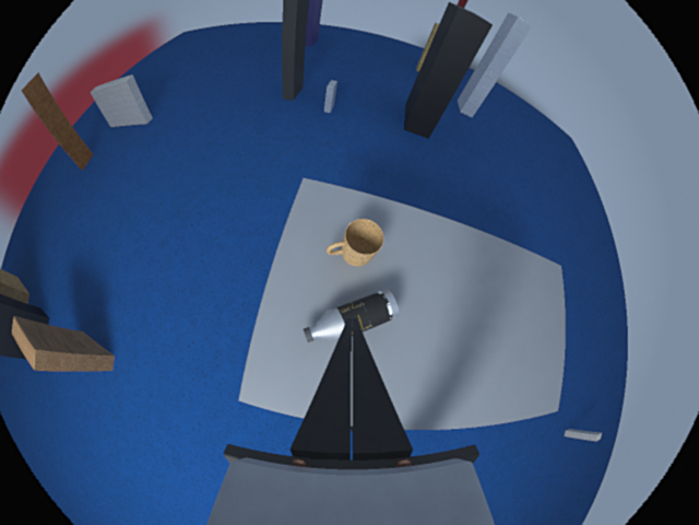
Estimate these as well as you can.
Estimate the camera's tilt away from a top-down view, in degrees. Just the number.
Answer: 21
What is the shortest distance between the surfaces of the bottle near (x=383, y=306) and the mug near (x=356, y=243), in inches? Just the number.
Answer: 3
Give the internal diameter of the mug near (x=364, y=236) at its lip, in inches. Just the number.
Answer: 3
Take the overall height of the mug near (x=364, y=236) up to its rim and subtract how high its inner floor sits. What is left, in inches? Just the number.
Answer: 3
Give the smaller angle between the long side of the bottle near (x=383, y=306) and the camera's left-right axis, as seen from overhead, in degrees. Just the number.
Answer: 21
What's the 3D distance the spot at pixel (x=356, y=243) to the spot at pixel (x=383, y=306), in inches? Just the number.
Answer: 7
